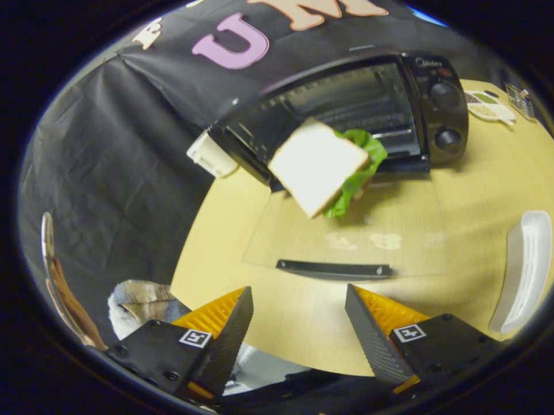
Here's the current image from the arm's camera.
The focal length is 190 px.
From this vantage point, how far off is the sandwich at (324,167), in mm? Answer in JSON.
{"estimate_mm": 213}
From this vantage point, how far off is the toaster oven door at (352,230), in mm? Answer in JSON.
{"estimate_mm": 249}
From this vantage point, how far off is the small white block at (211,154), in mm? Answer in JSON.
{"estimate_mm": 526}
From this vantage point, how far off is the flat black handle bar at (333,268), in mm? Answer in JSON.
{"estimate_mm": 222}
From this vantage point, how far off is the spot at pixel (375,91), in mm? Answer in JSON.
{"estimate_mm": 299}
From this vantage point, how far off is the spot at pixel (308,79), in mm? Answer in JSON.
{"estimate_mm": 159}
